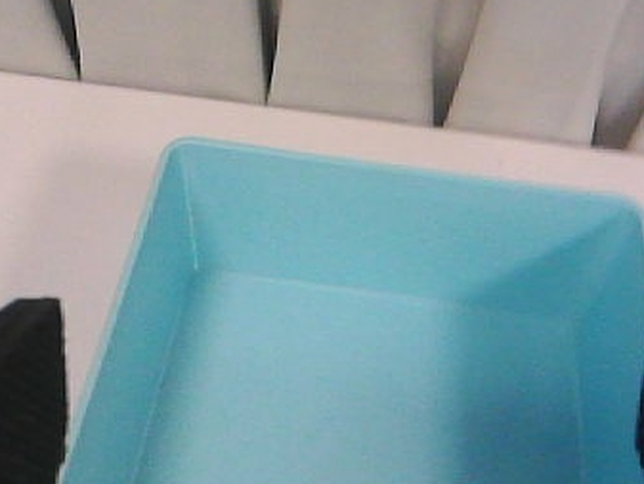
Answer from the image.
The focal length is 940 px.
depth order point 205,58 vs the box at 381,429 - farther = Point 205,58.
camera depth of point 12,456 = 9.5 cm.
distance camera to point 188,467 = 47.2 cm.
